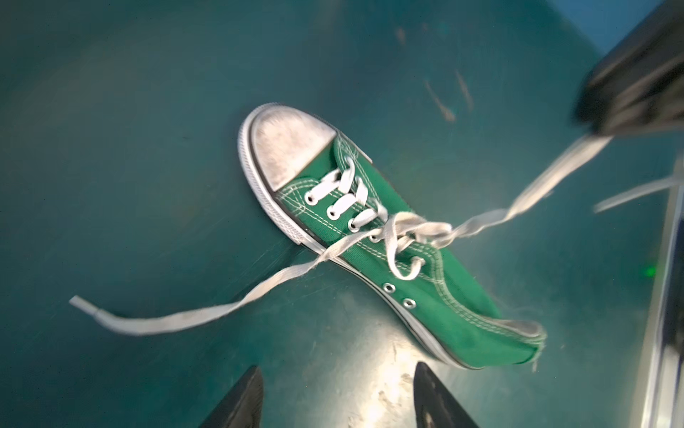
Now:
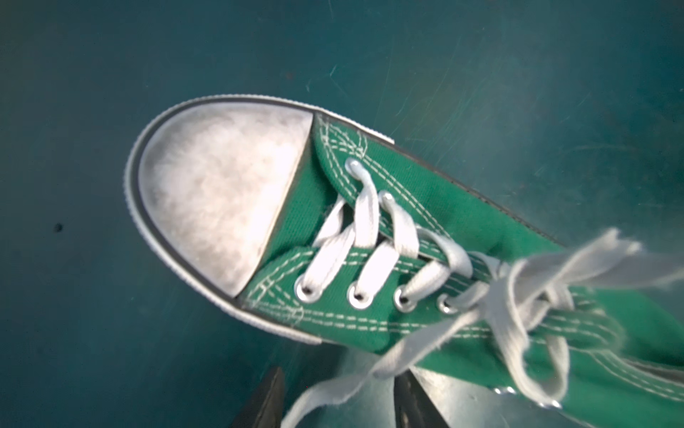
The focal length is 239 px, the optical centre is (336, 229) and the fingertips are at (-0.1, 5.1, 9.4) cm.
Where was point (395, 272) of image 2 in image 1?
[352, 209]
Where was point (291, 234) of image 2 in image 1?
[312, 172]
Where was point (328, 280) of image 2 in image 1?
[320, 197]
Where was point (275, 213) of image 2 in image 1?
[307, 161]
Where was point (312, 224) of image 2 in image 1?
[322, 173]
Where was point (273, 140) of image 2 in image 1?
[316, 133]
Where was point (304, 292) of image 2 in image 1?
[308, 198]
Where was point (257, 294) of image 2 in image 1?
[287, 191]
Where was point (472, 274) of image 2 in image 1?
[387, 222]
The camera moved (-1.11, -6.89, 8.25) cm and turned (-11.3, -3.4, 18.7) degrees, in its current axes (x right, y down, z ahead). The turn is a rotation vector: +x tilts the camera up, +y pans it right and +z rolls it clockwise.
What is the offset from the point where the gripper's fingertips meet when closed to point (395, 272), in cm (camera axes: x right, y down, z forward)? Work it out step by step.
Match in image 1: (352, 209)
Lens distortion: small
With the camera's turn undone = (352, 209) rotated by (11.3, 3.4, -18.7) degrees = (352, 154)
Shift in y = 154 - 272 = -118 px
Pixels from centre = 154 - 229 = -75 px
Depth = (focal length × move down - pixels from centre × move ahead) / shift = (239 × (-6.89) - (-75) × 8.25) / (-118) = (-1646.71 - (-618.75)) / (-118) = -1027.96 / (-118) = 8.7 cm
Right of the camera = (x - centre x) × depth / focal length = (395 - 336) × 8.7 / 239 = 2.1 cm
Down from the camera = (y - centre y) × depth / focal length = (272 - 229) × 8.7 / 239 = 1.6 cm
From the fingertips = (right, down, depth) - fingertips = (2.1, 1.6, 8.7) - (-0.1, 5.1, 9.4) = (2.2, -3.5, -0.7) cm
Between the fingers? no
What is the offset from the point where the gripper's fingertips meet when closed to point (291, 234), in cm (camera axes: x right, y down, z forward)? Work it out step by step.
Match in image 1: (312, 172)
Lens distortion: small, but non-square pixels can throw off triangulation
Depth by eye ≈ 8.4 cm
Right of the camera = (x - centre x) × depth / focal length = (291 - 336) × 8.4 / 239 = -1.6 cm
Down from the camera = (y - centre y) × depth / focal length = (234 - 229) × 8.4 / 239 = 0.2 cm
From the fingertips = (right, down, depth) - fingertips = (-1.6, 0.2, 8.4) - (-0.1, 5.1, 9.4) = (-1.5, -4.9, -1.0) cm
Between the fingers? no
